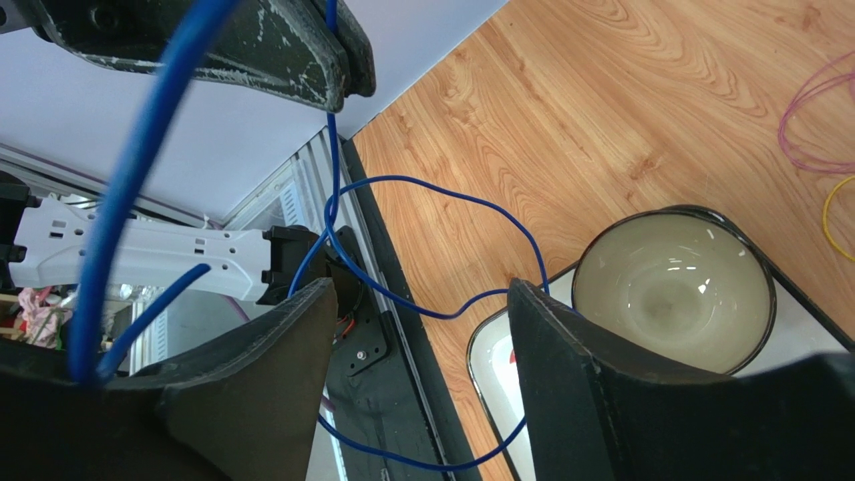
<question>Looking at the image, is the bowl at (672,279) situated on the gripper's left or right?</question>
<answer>right</answer>
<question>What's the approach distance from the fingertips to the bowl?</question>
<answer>120 millimetres</answer>
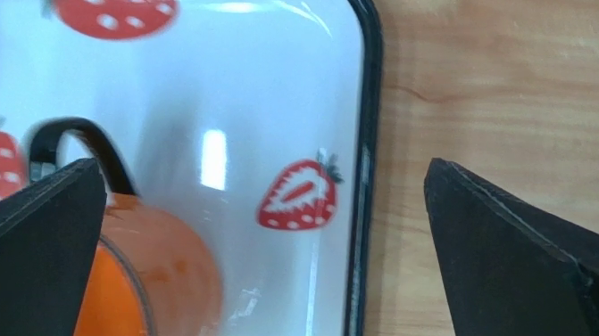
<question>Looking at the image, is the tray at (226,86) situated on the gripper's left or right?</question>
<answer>left</answer>
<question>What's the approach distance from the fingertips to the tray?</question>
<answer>98 millimetres</answer>
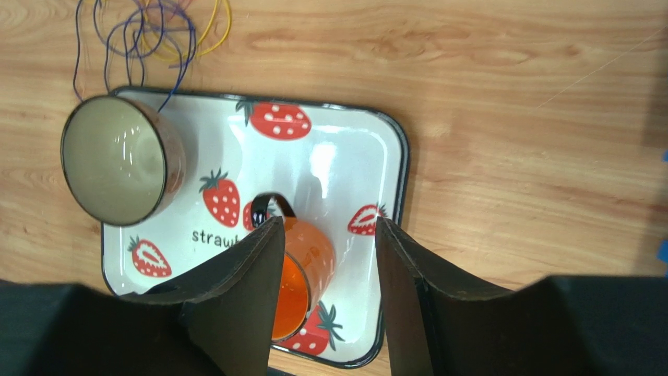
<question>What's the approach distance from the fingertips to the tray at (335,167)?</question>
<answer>143 millimetres</answer>
